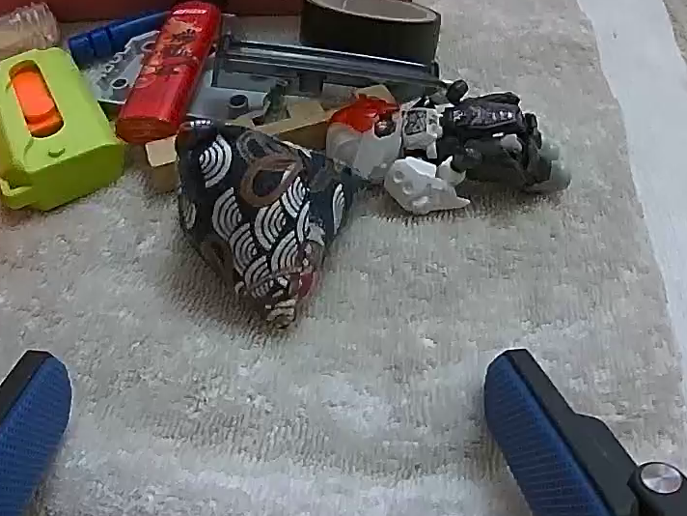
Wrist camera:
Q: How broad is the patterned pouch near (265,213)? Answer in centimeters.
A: 3.7 centimeters
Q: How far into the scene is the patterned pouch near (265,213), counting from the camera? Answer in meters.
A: 0.127 meters
